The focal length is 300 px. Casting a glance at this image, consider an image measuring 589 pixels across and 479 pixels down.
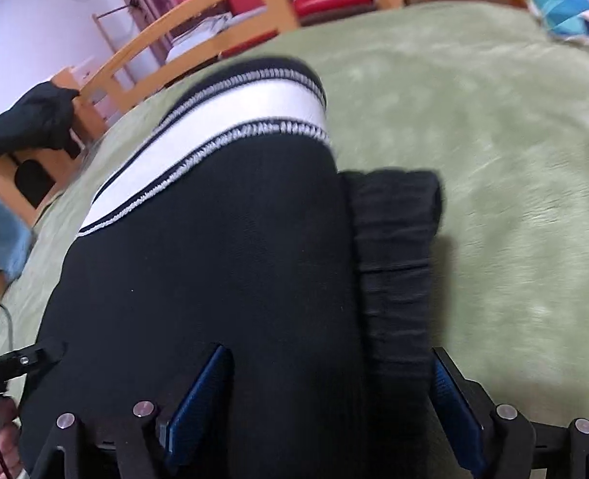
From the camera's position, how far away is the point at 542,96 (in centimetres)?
19.5

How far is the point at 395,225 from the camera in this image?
0.391 feet

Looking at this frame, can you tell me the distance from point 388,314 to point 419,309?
0.012 m

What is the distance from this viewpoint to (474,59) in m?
0.282

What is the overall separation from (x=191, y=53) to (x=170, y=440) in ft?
3.105

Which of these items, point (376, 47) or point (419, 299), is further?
point (376, 47)

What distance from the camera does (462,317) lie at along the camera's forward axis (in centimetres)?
11.9

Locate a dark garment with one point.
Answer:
(26,120)

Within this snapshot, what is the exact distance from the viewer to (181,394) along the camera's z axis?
0.080 metres

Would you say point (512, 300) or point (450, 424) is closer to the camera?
point (450, 424)

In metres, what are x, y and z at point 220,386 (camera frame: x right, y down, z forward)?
(-0.028, 0.052, 0.096)

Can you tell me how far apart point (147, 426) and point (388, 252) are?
105mm

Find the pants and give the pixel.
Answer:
(224, 256)

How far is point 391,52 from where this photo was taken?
1.195 ft

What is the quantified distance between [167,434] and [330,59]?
19.74 inches

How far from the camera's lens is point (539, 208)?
0.435 ft

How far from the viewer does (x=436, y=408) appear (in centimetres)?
8.4

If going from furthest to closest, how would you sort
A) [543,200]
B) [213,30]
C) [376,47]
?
[213,30]
[376,47]
[543,200]

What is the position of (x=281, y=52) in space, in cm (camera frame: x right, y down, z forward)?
(-3.7, -39.8, 54.5)
